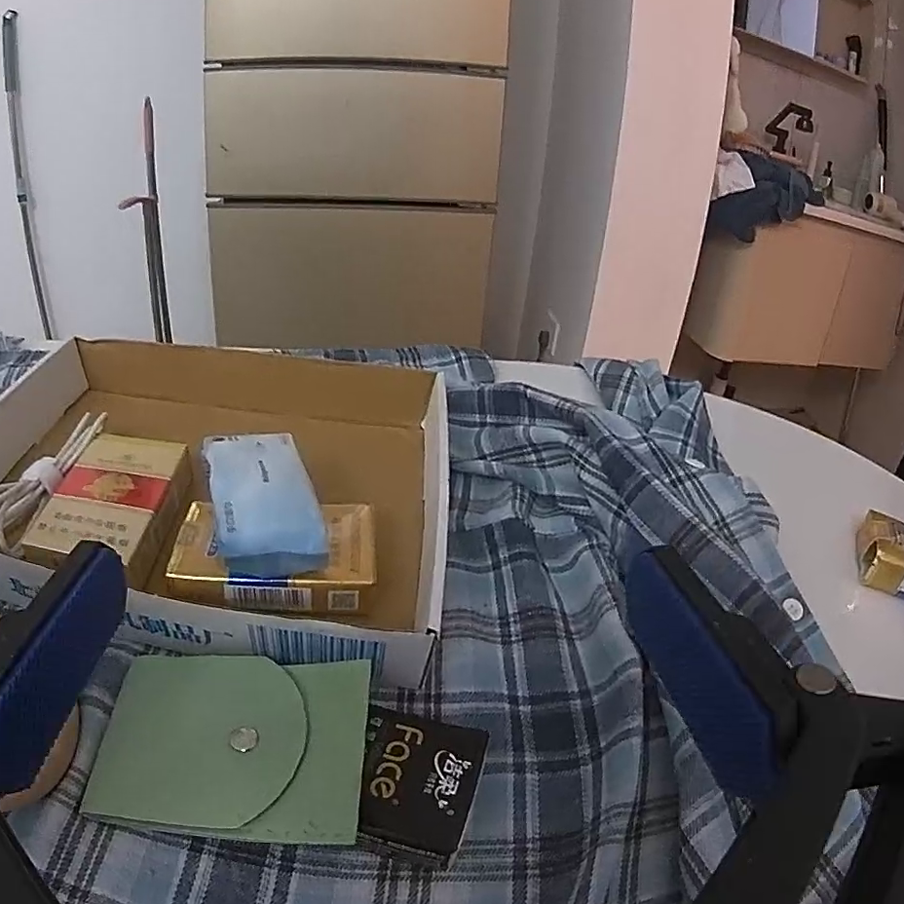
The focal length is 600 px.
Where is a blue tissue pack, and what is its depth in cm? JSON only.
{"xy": [273, 531], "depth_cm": 21.4}
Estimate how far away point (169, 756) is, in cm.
15.6
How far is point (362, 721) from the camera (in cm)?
16.6
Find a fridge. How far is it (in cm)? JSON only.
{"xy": [375, 20], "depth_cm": 87.0}
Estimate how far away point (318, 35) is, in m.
0.880
